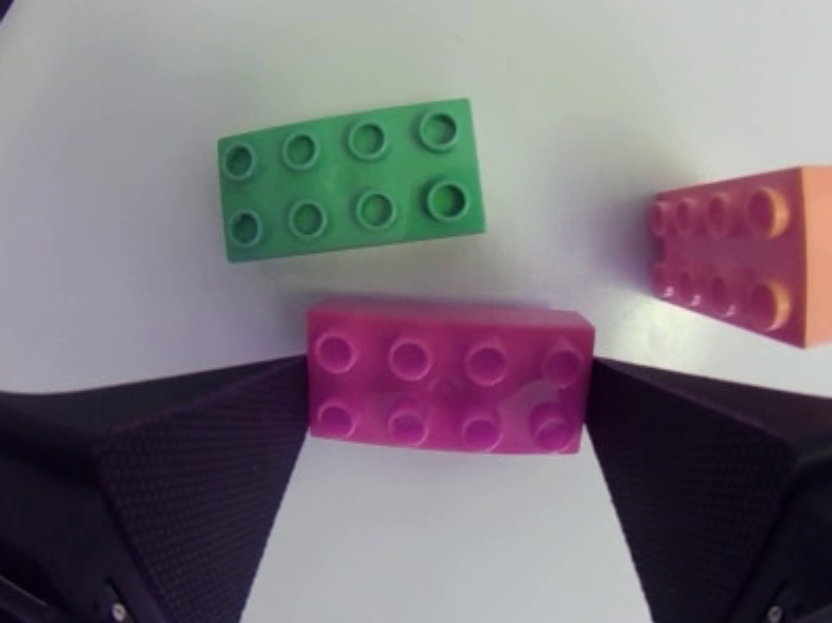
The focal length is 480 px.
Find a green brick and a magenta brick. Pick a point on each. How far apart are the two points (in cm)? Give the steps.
Green brick: pixel (351, 176), depth ≈ 10.7 cm
Magenta brick: pixel (446, 376), depth ≈ 10.3 cm
Gap in the image plane ≈ 4.9 cm
Depth gap = 10.7 - 10.3 = 0.4 cm
Straight-line distance = √(gap in the image plane² + depth gap²) = √(4.9² + 0.4²) = 4.9 cm
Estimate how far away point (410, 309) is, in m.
0.11
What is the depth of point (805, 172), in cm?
6.4
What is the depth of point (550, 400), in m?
0.10
